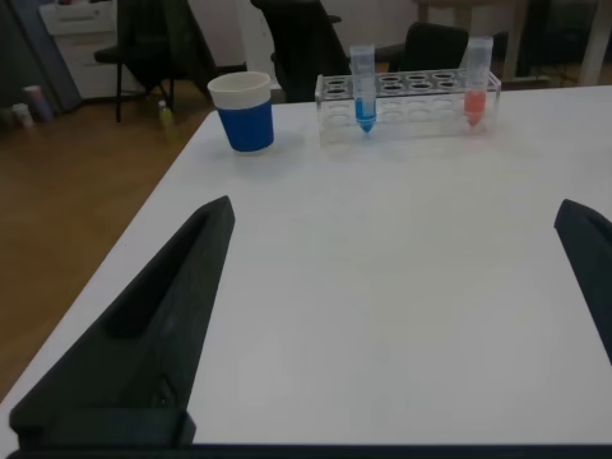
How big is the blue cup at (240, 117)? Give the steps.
True span ≈ 10.2 cm
Opposite edges: (238, 73), (243, 151)
Apparent span = √((243 − 238)² + (151 − 73)²) = 78 px
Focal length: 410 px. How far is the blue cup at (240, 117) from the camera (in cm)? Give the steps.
Distance = focal length × true span ÷ apparent span = 410 × 10.2 ÷ 78 = 53.6 cm
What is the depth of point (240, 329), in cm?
32.1
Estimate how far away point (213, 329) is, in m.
0.321
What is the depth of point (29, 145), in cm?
236.4
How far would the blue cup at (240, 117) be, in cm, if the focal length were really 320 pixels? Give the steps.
Distance = focal length × true span ÷ apparent span = 320 × 10.2 ÷ 78 = 41.8 cm
